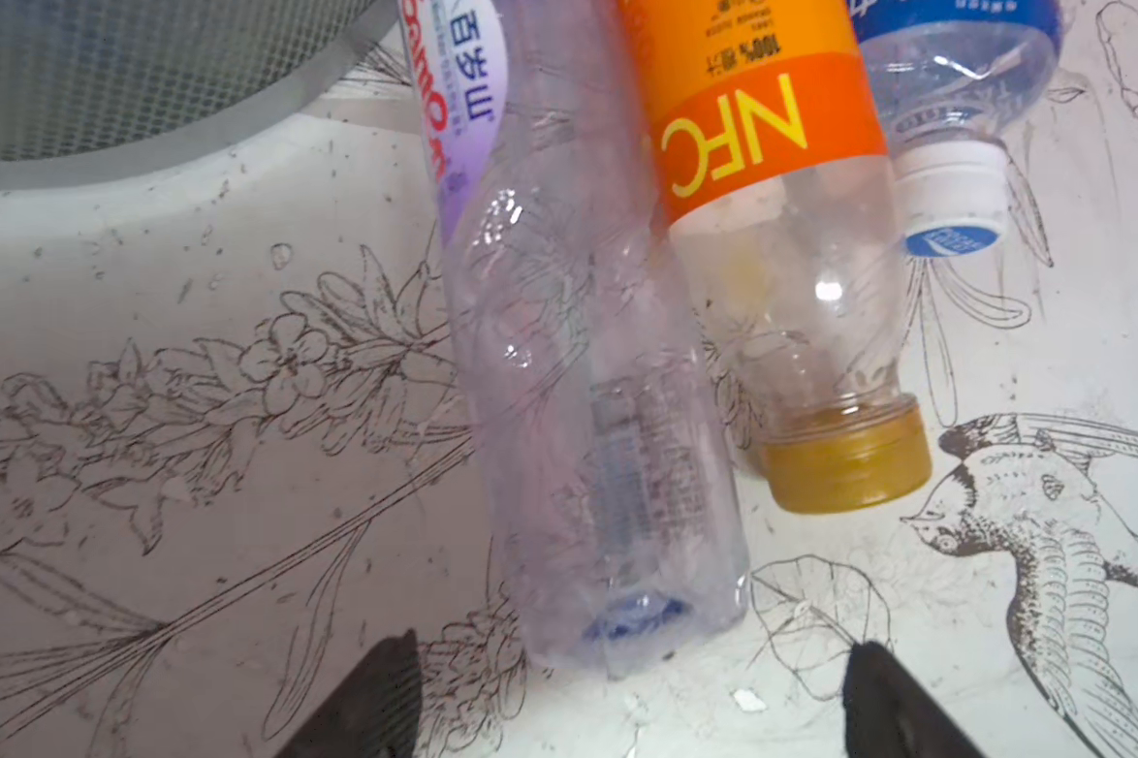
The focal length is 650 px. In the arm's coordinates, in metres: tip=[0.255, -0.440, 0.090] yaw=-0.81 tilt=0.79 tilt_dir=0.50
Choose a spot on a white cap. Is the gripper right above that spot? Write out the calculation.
White cap: at (953, 191)
Where the gripper would land: (589, 631)
Gap right in the picture ~ 0.091 m
Gap up in the picture ~ 0.096 m
Picture right, in the arm's axes = (cos(yaw), sin(yaw)) = (cos(-0.81), sin(-0.81)) = (0.689, -0.724)
Picture up, in the arm's axes = (-sin(yaw), cos(yaw)) = (0.724, 0.689)
Move = gap right * picture right + gap up * picture up = 0.091 * (0.689, -0.724) + 0.096 * (0.724, 0.689) = (0.132, 0.000) m
New position = tip + move = (0.255, -0.440) + (0.132, 0.000) = (0.387, -0.440) m
Distance to move = sqrt(0.132**2 + 0.000**2) = 0.132 m
Lined up (within 0.02 m)? 0.132 >= 0.02, so no
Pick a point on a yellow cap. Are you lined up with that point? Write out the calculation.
Yellow cap: at (846, 460)
Where the gripper would land: (589, 631)
Gap right in the picture ~ 0.058 m
Gap up in the picture ~ 0.032 m
Picture right, in the arm's axes = (cos(yaw), sin(yaw)) = (cos(-0.81), sin(-0.81)) = (0.689, -0.724)
Picture up, in the arm's axes = (-sin(yaw), cos(yaw)) = (0.724, 0.689)
Move = gap right * picture right + gap up * picture up = 0.058 * (0.689, -0.724) + 0.032 * (0.724, 0.689) = (0.063, -0.020) m
New position = tip + move = (0.255, -0.440) + (0.063, -0.020) = (0.318, -0.460) m
Distance to move = sqrt(0.063**2 + (-0.020)**2) = 0.066 m
Lined up (within 0.02 m)? 0.066 >= 0.02, so no
